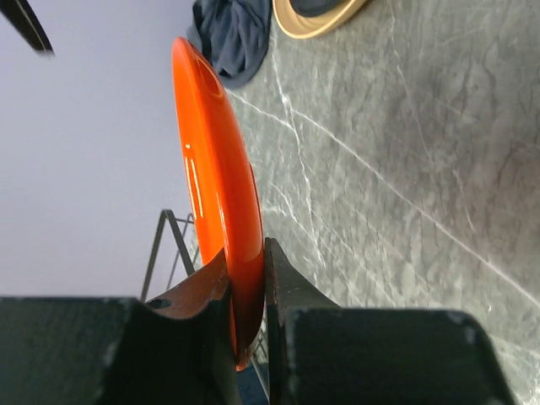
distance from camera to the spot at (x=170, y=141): 0.638 m
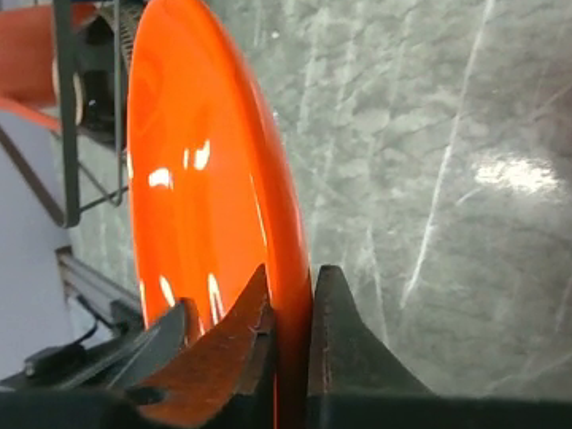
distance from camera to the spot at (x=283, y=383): 0.105 m
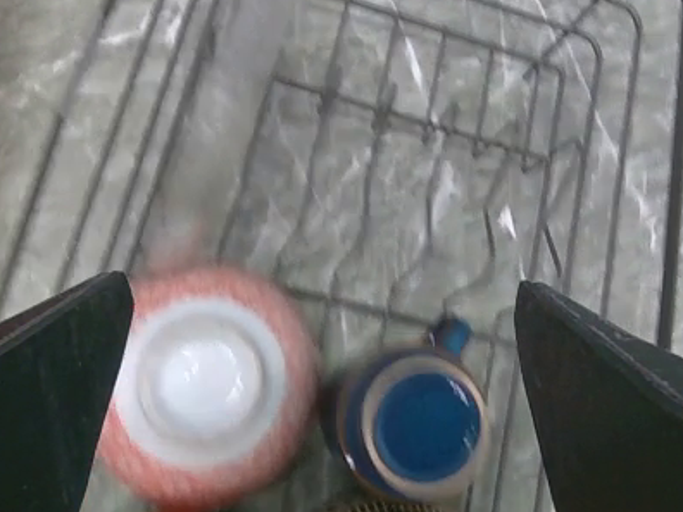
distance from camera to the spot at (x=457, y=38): 0.415 m
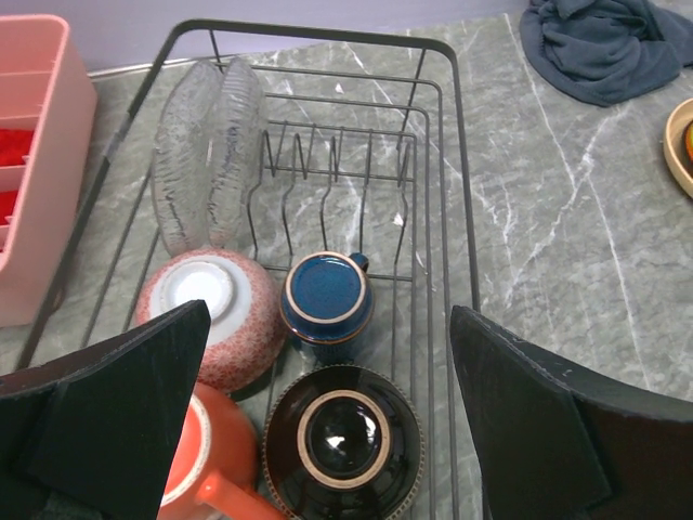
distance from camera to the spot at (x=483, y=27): 0.575 m
